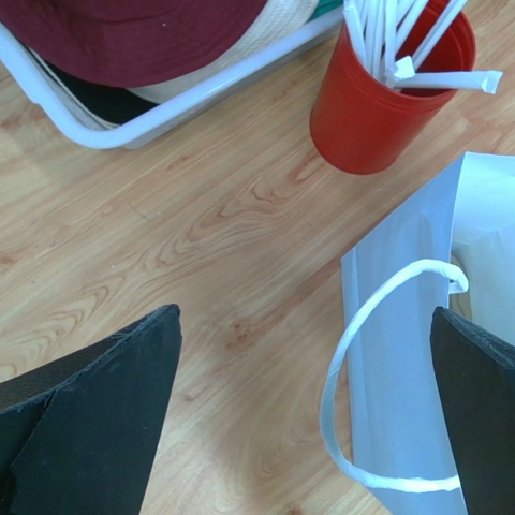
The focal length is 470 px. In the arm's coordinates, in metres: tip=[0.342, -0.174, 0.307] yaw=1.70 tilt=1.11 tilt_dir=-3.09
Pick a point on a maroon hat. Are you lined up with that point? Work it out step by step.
Maroon hat: pixel (127, 43)
Going straight down, the gripper lands at: (260, 350)
Gap right in the image ≈ -0.111 m
Gap up in the image ≈ 0.215 m
Image right, in the arm's axes = (cos(yaw), sin(yaw)) = (cos(1.70), sin(1.70)) = (-0.129, 0.992)
Image up, in the arm's axes = (-sin(yaw), cos(yaw)) = (-0.992, -0.129)
Move = gap right × image right + gap up × image up = -0.111 × (-0.129, 0.992) + 0.215 × (-0.992, -0.129) = (-0.199, -0.138) m
New position = tip + move = (0.342, -0.174) + (-0.199, -0.138) = (0.143, -0.312) m
Length of the move = √((-0.199)² + (-0.138)²) = 0.242 m
Lined up (within 0.02 m)? 0.242 ≥ 0.02, so no
